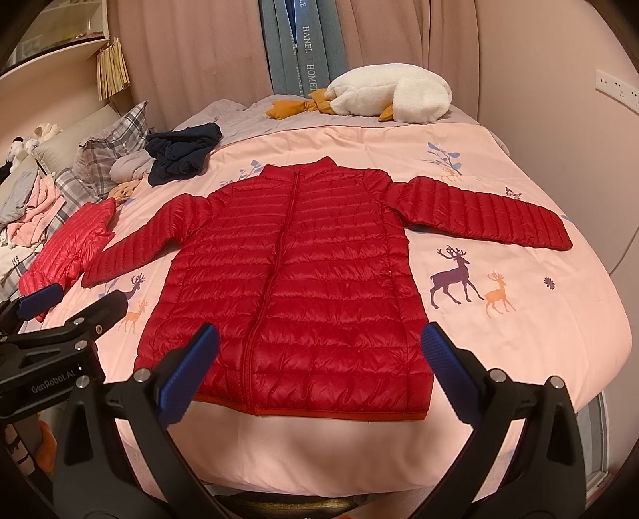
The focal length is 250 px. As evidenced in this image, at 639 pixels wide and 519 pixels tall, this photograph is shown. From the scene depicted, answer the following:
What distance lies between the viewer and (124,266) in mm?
436

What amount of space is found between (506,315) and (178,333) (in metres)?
0.458

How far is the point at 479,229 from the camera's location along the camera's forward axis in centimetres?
37.7

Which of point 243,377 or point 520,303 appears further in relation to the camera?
point 520,303

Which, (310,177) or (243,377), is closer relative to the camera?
(243,377)

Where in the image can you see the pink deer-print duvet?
(539,339)

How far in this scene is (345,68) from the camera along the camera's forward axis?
44.20 inches

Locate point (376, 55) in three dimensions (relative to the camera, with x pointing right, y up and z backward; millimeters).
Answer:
(321, 1142, -1040)

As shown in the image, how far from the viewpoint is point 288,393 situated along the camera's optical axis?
0.218 metres

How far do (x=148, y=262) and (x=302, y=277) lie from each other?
37.4 centimetres

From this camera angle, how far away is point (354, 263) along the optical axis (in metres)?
0.353

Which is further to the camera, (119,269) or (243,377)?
(119,269)

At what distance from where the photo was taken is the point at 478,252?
1.175 feet

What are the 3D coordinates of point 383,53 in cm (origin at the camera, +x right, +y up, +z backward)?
(36.3, 115.3, -102.4)

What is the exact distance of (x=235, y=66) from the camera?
109.6 cm

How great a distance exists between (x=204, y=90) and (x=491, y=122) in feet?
6.003

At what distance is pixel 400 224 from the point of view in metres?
0.405

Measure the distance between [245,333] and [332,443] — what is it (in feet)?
0.511
